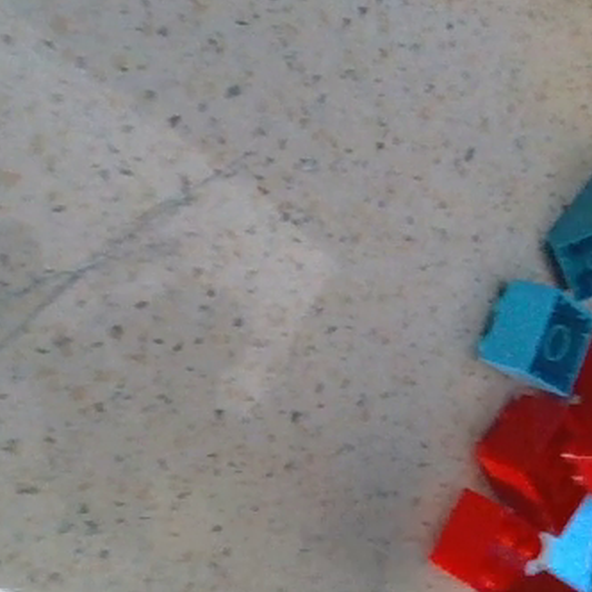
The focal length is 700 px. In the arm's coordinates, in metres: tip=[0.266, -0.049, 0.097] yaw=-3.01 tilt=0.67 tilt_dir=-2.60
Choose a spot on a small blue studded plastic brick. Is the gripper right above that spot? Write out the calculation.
Small blue studded plastic brick: pixel (537, 337)
Where the gripper would land: (35, 380)
Offset right in the image ≈ 0.163 m
Offset up in the image ≈ -0.010 m (measured in the arm's xy plane; from this camera angle, the point appears above the landing spot)
Image right, in the arm's axes = (cos(yaw), sin(yaw)) = (cos(-3.01), sin(-3.01)) = (-0.991, -0.131)
Image up, in the arm's axes = (-sin(yaw), cos(yaw)) = (0.131, -0.991)
Move = offset right × image right + offset up × image up = 0.163 × (-0.991, -0.131) + (-0.010) × (0.131, -0.991) = (-0.163, -0.011) m
Target = tip + move = (0.266, -0.049) + (-0.163, -0.011) = (0.103, -0.060) m
Length of the move = √((-0.163)² + (-0.011)²) = 0.163 m
Lined up (within 0.02 m)? 0.163 ≥ 0.02, so no
